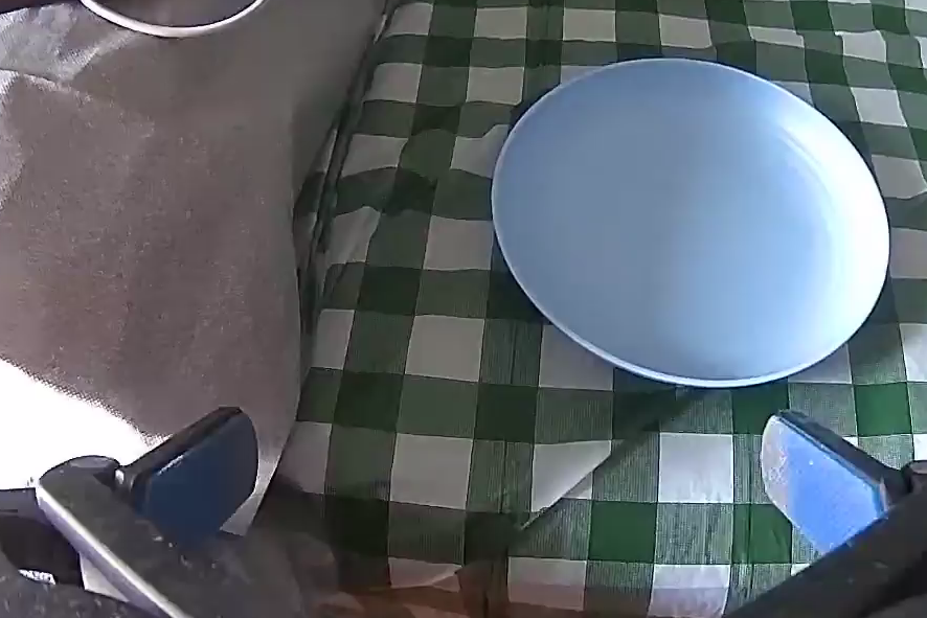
Operator: Tell me the width of the light blue plate at [684, 216] in the real world. Use centimeters.
Robot: I'd put it at 19.5 centimeters.
Operator: What depth does the camera see the light blue plate at [684, 216] at in centimeters?
Robot: Maybe 38.4 centimeters.
